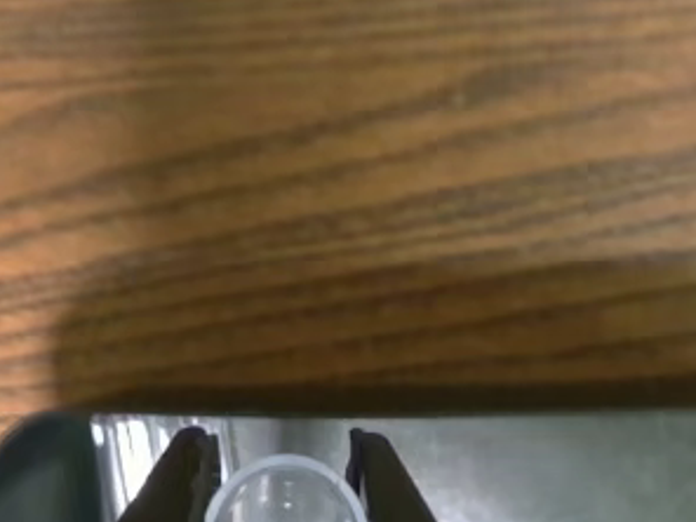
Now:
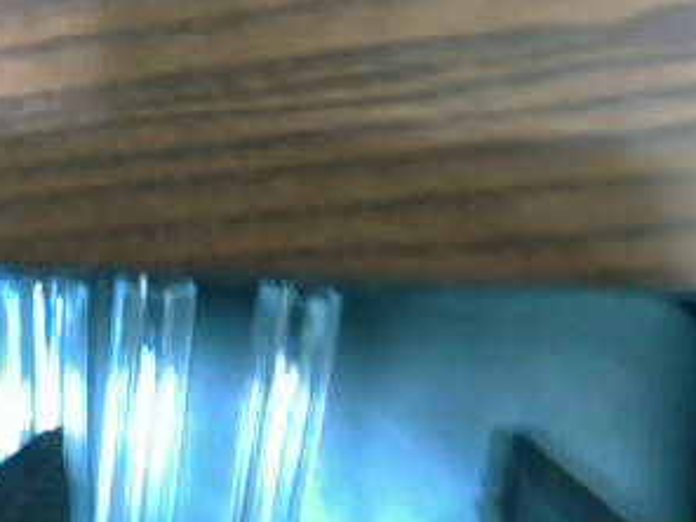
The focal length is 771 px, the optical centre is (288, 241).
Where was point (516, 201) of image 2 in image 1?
[599, 314]
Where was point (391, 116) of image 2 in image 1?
[482, 246]
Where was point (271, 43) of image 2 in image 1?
[371, 190]
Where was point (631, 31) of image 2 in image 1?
[691, 160]
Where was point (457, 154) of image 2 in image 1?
[543, 275]
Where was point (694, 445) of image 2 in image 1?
out of view
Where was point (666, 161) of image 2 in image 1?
out of view
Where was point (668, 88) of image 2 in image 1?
out of view
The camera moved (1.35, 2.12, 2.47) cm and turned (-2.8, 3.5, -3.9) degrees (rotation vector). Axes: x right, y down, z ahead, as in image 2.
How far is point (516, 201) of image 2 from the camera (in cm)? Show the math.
Same point in image 1: (599, 314)
Lens distortion: small
With the camera's turn undone = (599, 314) rotated by (2.8, -3.5, 3.9) degrees = (540, 294)
Disparity in y = 294 - 201 = 93 px
Pixels from centre = 294 - 241 = 53 px
Depth = (focal length · move down - pixels from centre · move ahead) / disparity = (771 · 2.12 - 53 · 2.47) / 93 = (1634.52 - 130.91) / 93 = 1503.61 / 93 = 16.2 cm
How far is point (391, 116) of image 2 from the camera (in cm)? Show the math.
Same point in image 1: (482, 246)
Lens distortion: small
With the camera's turn undone = (482, 246) rotated by (2.8, -3.5, 3.9) degrees = (433, 220)
Disparity in y = 220 - 116 = 104 px
Pixels from centre = 220 - 241 = -21 px
Depth = (focal length · move down - pixels from centre · move ahead) / disparity = (771 · 2.12 - (-21) · 2.47) / 104 = (1634.52 - (-51.87)) / 104 = 1686.39 / 104 = 16.2 cm
